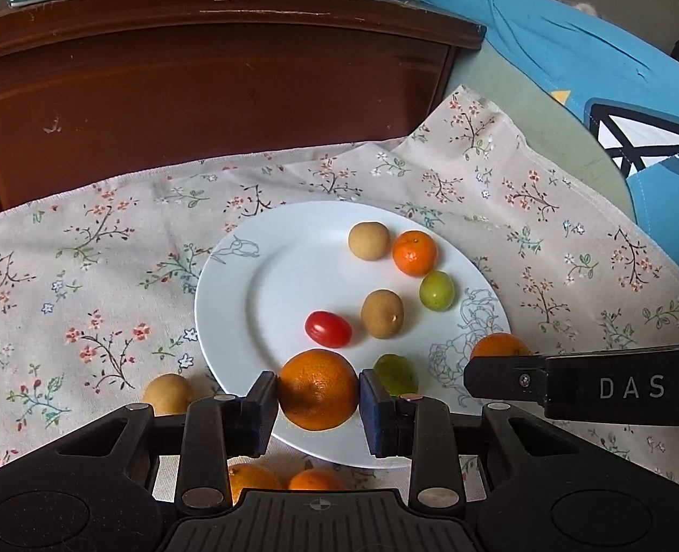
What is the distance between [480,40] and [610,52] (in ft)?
0.496

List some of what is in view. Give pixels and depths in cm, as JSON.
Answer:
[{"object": "brown wooden cabinet", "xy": [213, 89], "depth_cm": 28.2}, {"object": "longan", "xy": [167, 394], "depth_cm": 16.9}, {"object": "white plate", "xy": [246, 310], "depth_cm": 23.2}, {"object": "orange", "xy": [318, 388], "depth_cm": 13.9}, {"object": "green grape", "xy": [437, 290], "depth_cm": 26.1}, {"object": "red cherry tomato", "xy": [327, 328], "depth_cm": 22.4}]

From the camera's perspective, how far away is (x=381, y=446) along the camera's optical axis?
104mm

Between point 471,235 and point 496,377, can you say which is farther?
point 471,235

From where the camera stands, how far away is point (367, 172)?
1.253 feet

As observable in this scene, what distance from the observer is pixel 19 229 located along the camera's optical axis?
0.778 ft

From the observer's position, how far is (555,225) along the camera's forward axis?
33.6 cm

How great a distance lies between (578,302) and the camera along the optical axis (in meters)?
0.319

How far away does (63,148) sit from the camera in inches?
9.61

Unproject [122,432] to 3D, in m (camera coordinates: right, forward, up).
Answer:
(-0.048, 0.076, -0.035)

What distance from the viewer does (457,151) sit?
399mm

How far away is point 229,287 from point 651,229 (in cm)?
32.3

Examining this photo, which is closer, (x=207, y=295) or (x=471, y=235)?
(x=207, y=295)

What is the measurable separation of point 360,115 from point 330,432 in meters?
0.303

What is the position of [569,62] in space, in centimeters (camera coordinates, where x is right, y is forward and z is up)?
(20.6, 27.8, 18.9)

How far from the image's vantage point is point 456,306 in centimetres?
27.4

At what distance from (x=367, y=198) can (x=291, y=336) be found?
170 mm

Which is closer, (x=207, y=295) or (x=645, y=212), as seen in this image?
(x=207, y=295)
